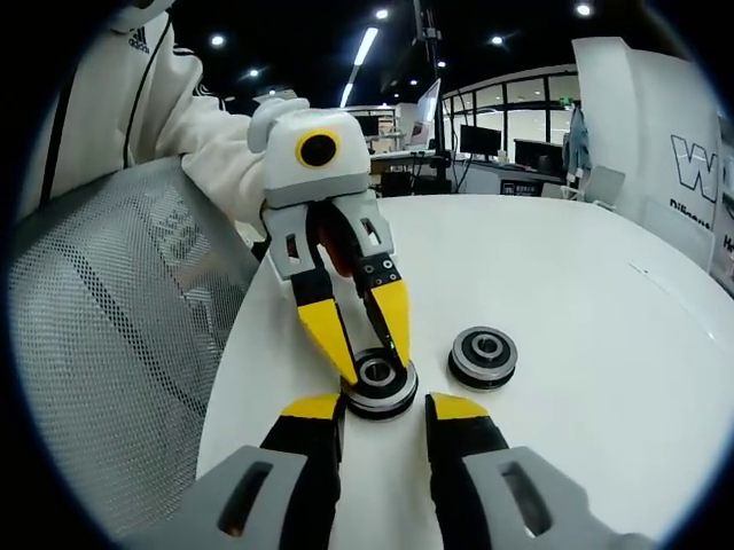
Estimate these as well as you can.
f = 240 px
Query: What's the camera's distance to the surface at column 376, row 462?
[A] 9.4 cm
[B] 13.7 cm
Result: A
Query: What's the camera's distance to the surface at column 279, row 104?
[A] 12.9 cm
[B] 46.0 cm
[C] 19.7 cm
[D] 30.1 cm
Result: A
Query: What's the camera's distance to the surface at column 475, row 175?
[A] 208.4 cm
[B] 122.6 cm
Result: A
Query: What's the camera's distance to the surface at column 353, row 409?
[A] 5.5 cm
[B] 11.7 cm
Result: B
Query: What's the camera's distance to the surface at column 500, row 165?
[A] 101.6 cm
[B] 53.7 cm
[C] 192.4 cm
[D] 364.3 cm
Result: C
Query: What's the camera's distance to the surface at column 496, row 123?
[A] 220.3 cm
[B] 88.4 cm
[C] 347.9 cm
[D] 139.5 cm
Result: C
